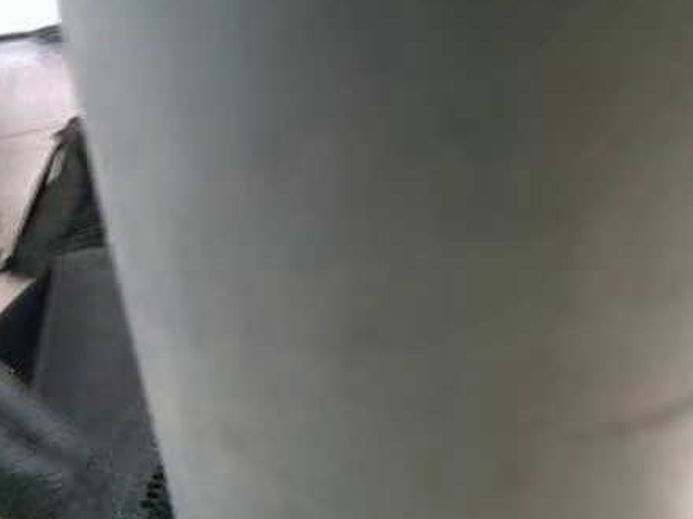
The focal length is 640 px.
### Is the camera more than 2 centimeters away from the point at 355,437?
yes

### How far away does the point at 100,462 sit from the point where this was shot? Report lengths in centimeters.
It's roughly 7 centimeters from the lens.

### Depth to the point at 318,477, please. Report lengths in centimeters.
6 centimeters, roughly.

